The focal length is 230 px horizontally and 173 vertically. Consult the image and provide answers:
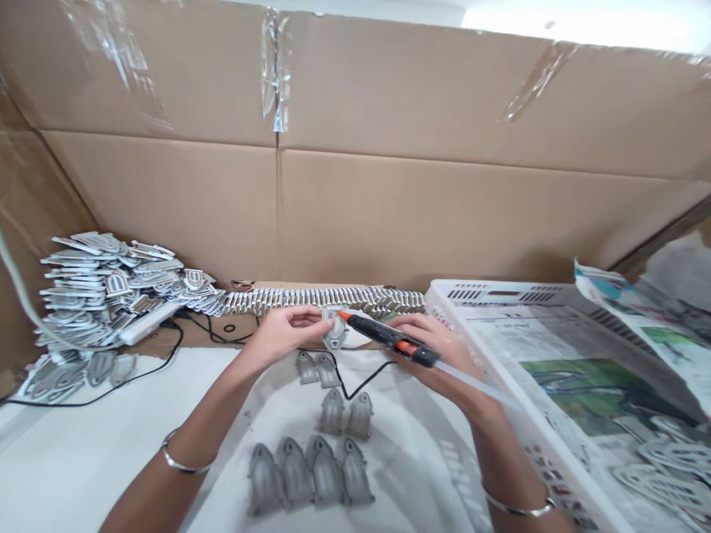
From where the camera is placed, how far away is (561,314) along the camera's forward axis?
0.657 m

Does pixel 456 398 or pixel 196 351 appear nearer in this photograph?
pixel 456 398

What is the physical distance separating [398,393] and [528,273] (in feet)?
1.693

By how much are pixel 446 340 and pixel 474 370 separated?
50 millimetres

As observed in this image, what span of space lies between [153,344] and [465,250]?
71.4 centimetres

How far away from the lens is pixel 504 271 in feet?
2.137

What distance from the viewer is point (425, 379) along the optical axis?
253 millimetres

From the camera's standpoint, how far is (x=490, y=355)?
0.384 meters

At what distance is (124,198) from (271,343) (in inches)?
17.01

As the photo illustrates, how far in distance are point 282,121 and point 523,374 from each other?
2.220 ft

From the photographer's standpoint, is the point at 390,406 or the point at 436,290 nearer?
the point at 390,406

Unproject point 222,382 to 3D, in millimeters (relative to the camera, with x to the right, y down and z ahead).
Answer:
(-136, 158, 219)

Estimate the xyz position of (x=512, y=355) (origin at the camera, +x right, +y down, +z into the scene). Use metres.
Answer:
(0.291, 0.225, 0.496)

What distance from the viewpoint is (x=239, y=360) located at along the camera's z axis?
0.228m

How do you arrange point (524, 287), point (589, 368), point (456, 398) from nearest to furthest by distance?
point (456, 398) < point (589, 368) < point (524, 287)

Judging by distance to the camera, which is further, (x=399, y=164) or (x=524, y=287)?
(x=524, y=287)

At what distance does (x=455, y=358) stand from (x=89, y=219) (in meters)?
0.648

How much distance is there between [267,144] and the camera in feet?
1.108

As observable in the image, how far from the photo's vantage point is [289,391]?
38.9cm

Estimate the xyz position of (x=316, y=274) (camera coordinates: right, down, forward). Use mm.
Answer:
(-97, 27, 554)

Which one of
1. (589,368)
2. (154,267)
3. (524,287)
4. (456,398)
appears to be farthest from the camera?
(524,287)

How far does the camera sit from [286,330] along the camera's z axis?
10.12 inches

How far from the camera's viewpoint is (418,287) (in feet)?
2.110
